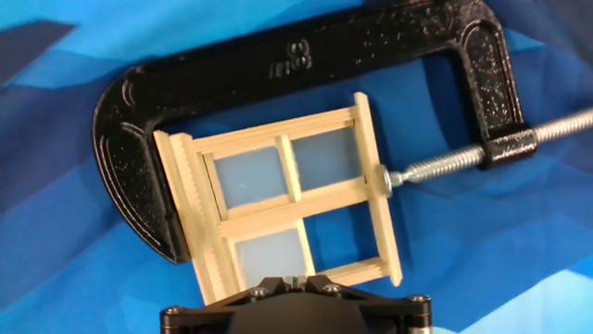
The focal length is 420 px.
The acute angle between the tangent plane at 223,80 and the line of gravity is 82°.
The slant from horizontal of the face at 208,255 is 30°.
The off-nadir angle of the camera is 11°.
